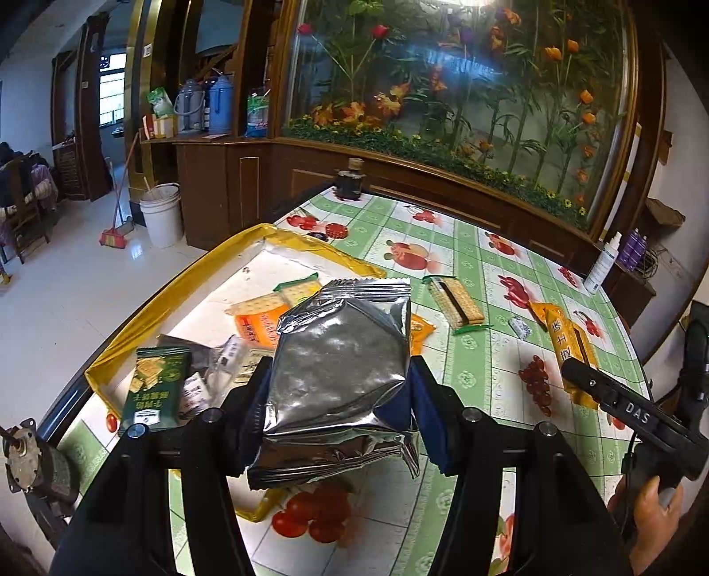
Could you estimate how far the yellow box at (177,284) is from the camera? Depth: 24.8 centimetres.
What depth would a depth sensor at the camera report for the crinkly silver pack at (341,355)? Roughly 10.6 centimetres from the viewpoint.
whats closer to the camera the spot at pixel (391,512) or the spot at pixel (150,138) the spot at pixel (391,512)
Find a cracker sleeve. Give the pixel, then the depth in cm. (457,301), 33.1 centimetres
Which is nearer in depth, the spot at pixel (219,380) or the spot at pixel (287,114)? It's the spot at pixel (219,380).
